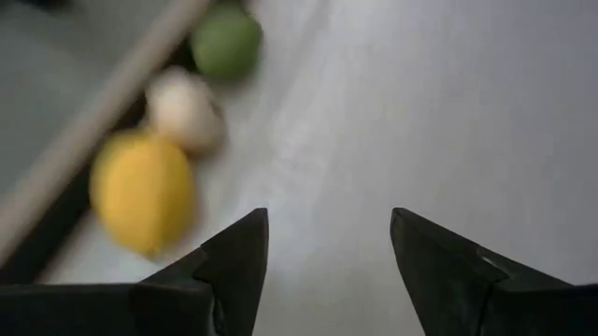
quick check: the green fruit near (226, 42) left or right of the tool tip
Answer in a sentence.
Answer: The side of the gripper that the green fruit near (226, 42) is on is the left.
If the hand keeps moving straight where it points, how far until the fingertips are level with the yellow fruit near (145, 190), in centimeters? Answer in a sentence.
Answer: Along the tool axis, the yellow fruit near (145, 190) sits beyond the tool tip by 3.8cm.
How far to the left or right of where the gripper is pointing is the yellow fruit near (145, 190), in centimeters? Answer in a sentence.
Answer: The off-center distance of the yellow fruit near (145, 190) from the gripper centerline is 8.7cm to the left.
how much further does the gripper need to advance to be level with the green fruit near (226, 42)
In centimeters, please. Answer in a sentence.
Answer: The fingertips would draw even with the green fruit near (226, 42) after a forward move of 12.2cm.
